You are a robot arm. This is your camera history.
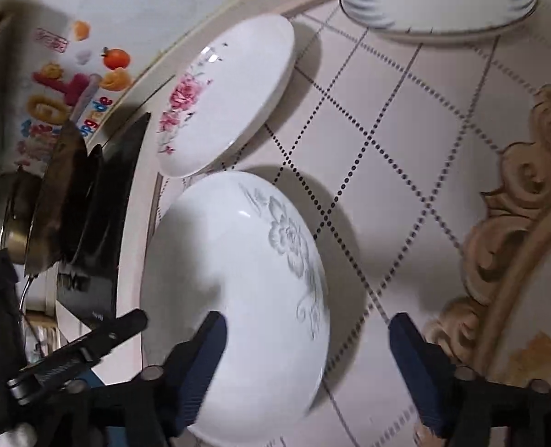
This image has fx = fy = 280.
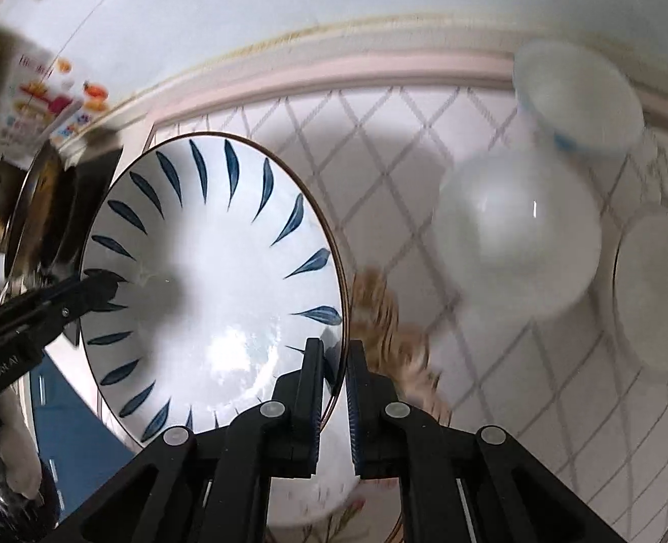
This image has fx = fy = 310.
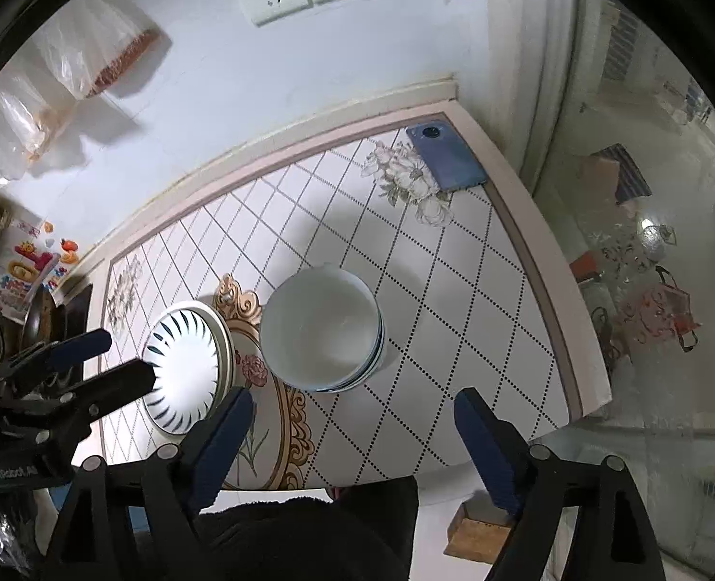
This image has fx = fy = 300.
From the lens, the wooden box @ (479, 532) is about 0.608 m away.
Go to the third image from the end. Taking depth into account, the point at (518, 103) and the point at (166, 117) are 0.359 m apart.
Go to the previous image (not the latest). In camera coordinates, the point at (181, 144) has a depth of 0.145 m.
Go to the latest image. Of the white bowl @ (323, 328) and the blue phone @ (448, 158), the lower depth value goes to the white bowl.
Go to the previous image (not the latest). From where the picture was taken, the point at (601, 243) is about 0.197 m away.
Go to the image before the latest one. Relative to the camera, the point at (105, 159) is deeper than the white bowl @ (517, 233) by 0.284 m.
